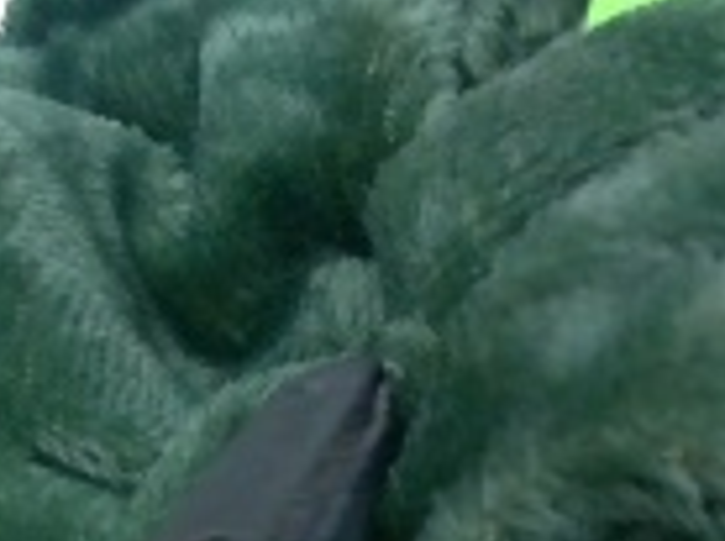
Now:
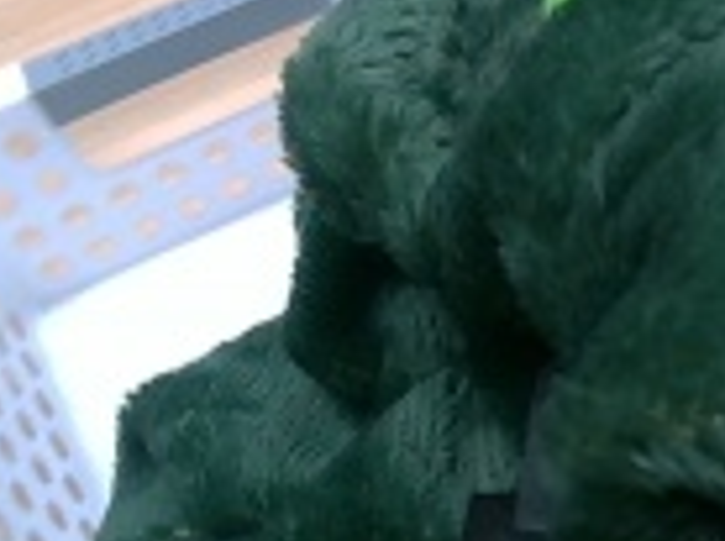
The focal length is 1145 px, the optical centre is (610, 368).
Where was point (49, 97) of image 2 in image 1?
out of view
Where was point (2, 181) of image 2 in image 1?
out of view
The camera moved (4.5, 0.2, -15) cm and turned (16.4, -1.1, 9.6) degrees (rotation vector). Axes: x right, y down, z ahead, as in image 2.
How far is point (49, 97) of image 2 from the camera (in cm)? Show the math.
In image 1: out of view, so can't triangulate
Depth ≈ 28.6 cm
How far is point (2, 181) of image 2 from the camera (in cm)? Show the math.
In image 1: out of view, so can't triangulate
Depth ≈ 29.6 cm
